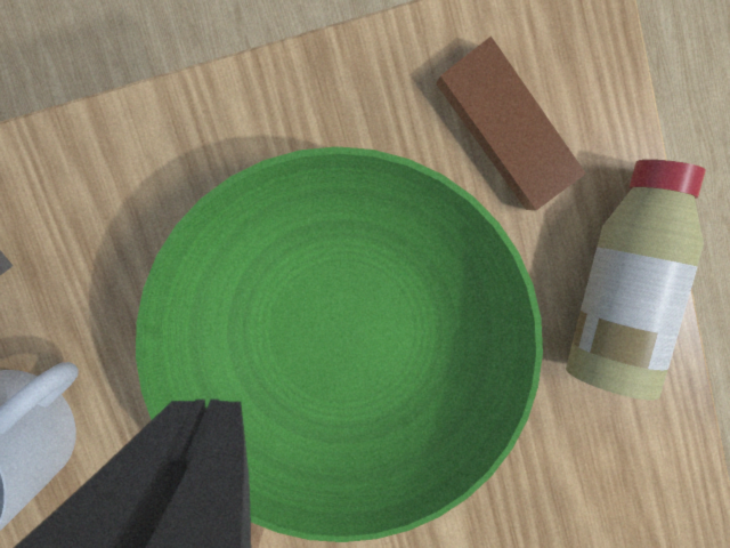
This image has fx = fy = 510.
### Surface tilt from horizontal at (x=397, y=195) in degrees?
47

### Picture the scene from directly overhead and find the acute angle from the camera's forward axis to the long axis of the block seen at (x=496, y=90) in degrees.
34

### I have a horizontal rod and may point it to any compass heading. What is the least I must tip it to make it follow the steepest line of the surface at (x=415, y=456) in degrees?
45

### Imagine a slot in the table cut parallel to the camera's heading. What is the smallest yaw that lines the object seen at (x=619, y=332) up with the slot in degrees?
15

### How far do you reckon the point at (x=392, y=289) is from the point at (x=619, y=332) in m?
0.112

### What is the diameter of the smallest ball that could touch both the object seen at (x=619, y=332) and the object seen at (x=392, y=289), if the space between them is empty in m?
0.030

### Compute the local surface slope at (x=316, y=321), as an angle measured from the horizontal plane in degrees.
0

